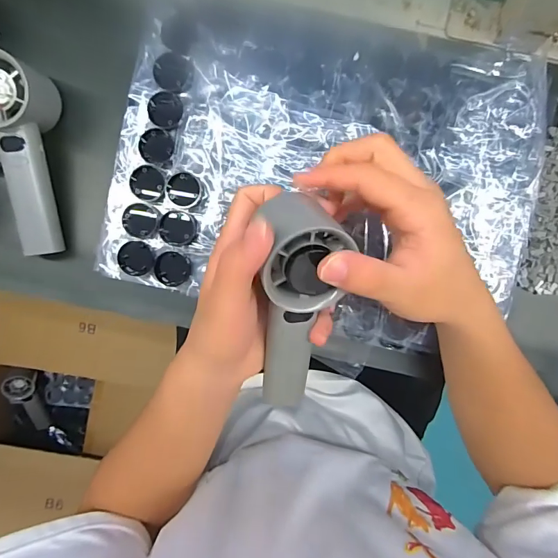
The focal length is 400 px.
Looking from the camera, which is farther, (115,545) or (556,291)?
(556,291)

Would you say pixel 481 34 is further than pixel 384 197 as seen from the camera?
Yes

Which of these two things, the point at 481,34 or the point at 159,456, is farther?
the point at 481,34

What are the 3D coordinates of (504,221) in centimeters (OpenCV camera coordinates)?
(19.0, -4.9, 33.9)

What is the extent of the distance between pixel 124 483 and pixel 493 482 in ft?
1.050

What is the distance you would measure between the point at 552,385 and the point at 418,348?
5.22 inches

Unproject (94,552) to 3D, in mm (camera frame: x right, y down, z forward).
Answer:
(-136, 202, 296)

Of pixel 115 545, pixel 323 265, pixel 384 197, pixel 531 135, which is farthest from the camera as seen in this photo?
pixel 531 135

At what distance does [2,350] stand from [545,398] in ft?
2.997

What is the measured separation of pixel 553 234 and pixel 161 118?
1.162ft

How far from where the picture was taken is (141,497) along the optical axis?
327mm

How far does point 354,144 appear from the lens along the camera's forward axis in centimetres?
26.1

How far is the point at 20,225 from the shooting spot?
1.107 feet

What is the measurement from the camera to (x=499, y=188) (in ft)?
1.098

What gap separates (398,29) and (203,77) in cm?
18.0

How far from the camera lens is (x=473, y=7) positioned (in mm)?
359

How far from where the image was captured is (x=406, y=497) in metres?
0.353

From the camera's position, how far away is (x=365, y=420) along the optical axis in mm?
494

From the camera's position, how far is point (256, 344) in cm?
28.0

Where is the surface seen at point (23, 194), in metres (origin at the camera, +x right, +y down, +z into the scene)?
(-0.210, -0.069, 0.330)

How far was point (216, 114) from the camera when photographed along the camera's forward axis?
343 millimetres

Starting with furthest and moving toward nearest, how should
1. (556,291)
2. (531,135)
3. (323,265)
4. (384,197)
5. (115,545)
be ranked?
(556,291)
(531,135)
(115,545)
(384,197)
(323,265)
